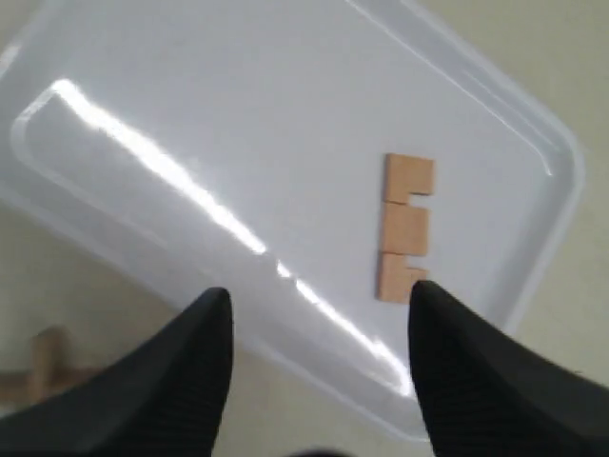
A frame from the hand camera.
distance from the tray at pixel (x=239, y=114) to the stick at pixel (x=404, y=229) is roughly 103 mm
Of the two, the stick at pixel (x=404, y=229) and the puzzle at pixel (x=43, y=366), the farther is the stick.
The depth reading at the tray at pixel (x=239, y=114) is 228 mm.
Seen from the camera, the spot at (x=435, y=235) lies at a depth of 254 mm.
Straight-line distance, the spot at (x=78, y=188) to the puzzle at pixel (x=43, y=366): 75 mm.
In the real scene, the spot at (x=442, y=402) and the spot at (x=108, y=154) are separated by 174 mm, point to point.
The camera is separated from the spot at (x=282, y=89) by 235 mm.
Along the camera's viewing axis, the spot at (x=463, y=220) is 259 mm out.
